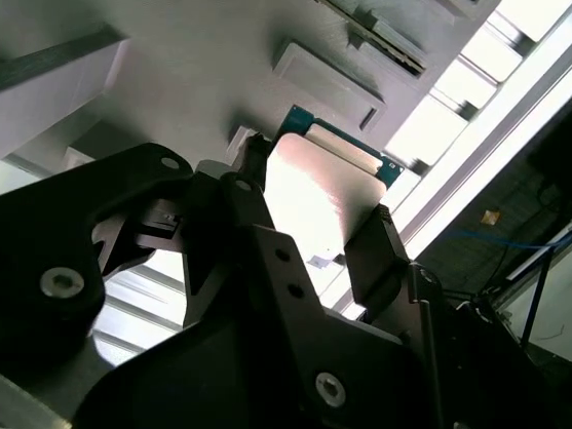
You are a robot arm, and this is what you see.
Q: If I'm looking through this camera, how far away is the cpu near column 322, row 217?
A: Depth: 14.9 centimeters.
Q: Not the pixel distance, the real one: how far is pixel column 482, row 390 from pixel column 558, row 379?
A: I get 176.6 centimeters.
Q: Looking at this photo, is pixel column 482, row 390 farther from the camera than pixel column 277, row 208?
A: No.
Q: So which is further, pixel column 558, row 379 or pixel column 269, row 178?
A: I'd go with pixel column 558, row 379.
